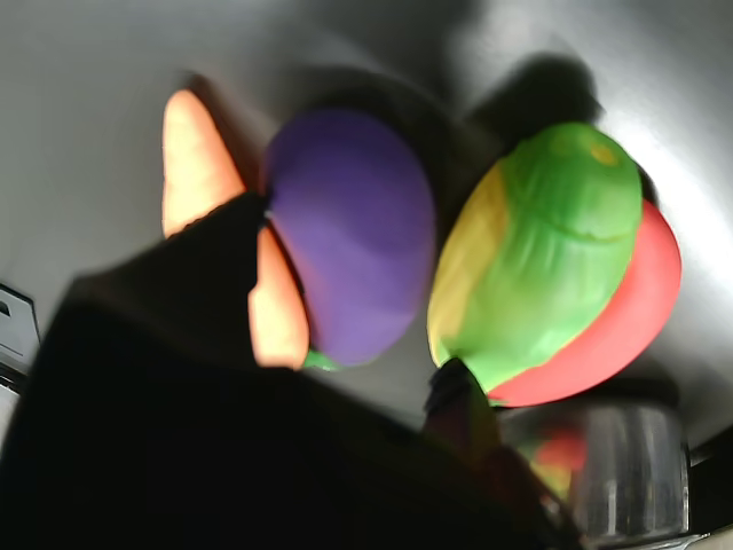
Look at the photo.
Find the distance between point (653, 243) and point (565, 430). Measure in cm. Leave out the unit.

13.0

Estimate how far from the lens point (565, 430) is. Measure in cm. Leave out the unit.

22.9

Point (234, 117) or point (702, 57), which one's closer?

point (702, 57)

